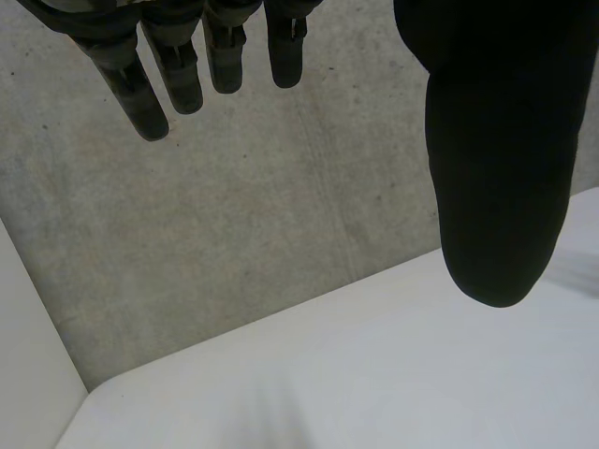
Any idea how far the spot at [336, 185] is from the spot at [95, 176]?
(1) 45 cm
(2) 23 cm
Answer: 1
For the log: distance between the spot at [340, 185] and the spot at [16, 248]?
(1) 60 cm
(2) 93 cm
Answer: 1
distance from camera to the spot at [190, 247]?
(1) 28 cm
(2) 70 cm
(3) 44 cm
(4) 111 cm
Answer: 2
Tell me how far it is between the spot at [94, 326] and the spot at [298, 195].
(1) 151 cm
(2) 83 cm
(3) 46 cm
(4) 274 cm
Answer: 3
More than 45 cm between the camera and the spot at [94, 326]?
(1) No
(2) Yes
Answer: 2
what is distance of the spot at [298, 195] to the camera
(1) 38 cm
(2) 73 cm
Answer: 2
